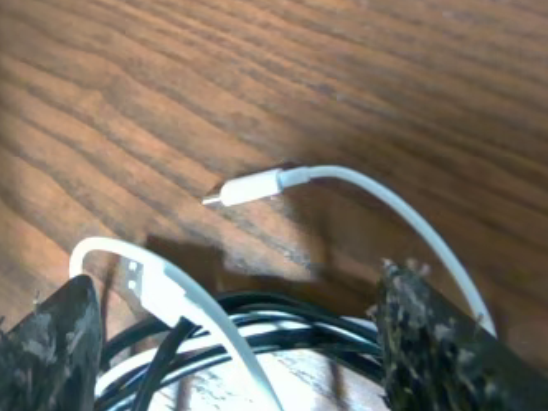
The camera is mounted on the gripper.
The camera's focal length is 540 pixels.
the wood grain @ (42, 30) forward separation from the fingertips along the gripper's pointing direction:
12 cm
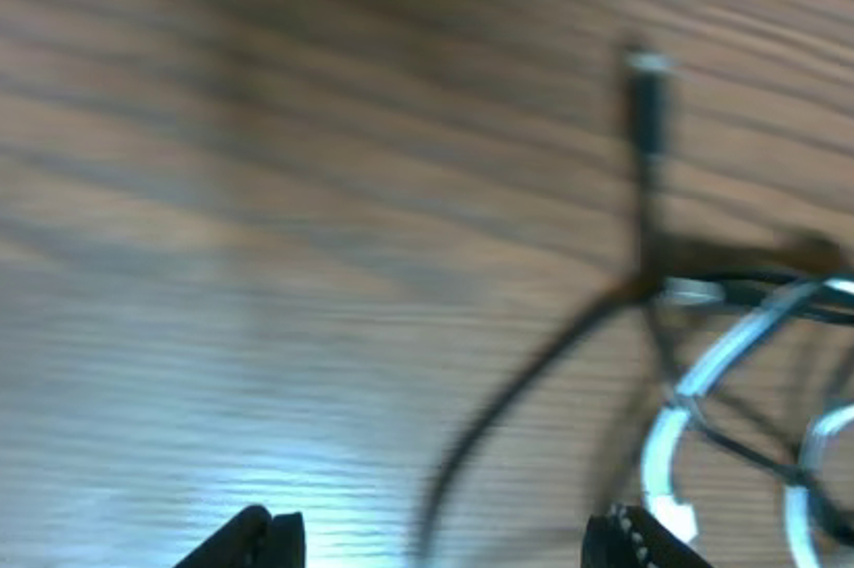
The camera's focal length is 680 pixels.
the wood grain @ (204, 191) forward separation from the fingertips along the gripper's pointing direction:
9 cm
